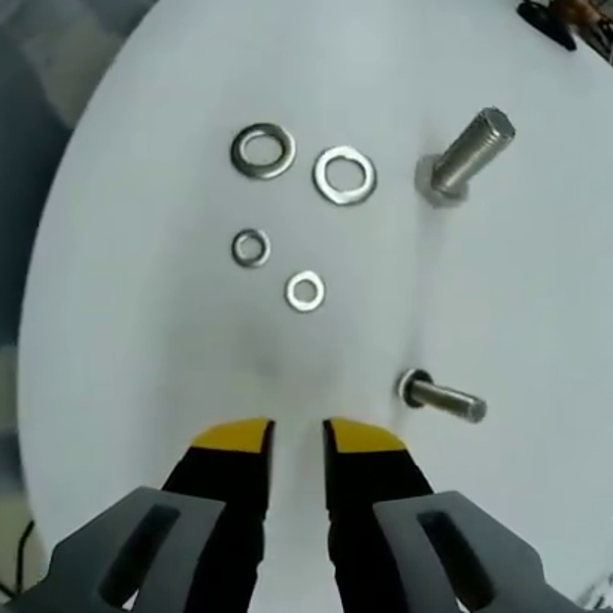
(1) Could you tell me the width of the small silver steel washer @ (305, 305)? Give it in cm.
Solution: 1.9 cm
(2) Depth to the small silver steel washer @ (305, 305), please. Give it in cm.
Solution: 14.9 cm
